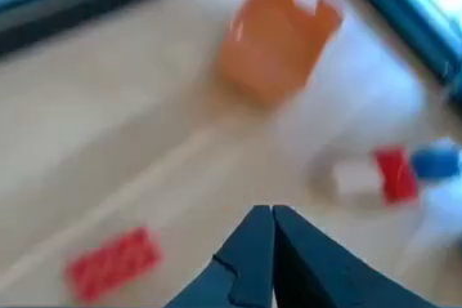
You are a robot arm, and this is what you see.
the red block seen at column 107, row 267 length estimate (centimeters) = 7
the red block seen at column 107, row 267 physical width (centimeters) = 3
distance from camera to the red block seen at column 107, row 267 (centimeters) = 30
